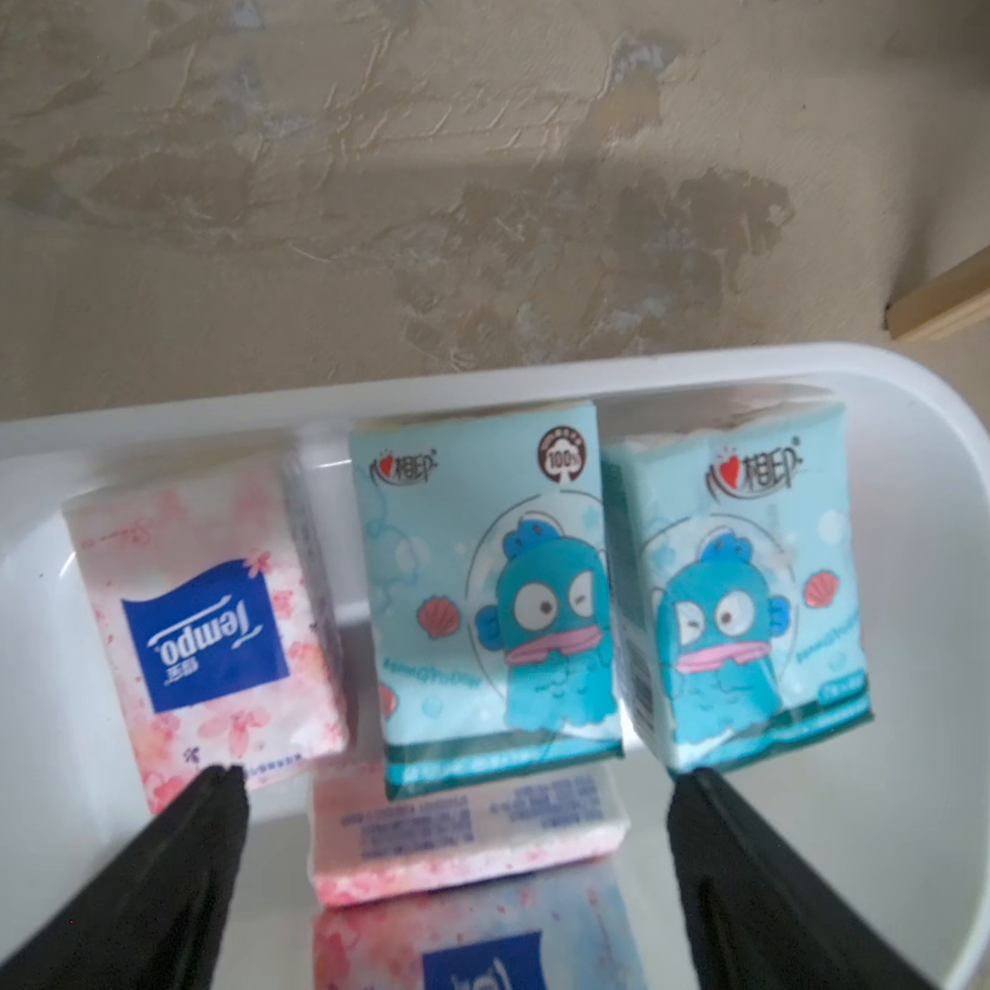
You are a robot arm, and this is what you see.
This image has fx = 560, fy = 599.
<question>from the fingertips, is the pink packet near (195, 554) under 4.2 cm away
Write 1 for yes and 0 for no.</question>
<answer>0</answer>
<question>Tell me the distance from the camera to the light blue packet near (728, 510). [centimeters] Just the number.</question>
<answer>11.4</answer>
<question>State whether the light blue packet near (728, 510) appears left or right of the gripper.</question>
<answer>right</answer>
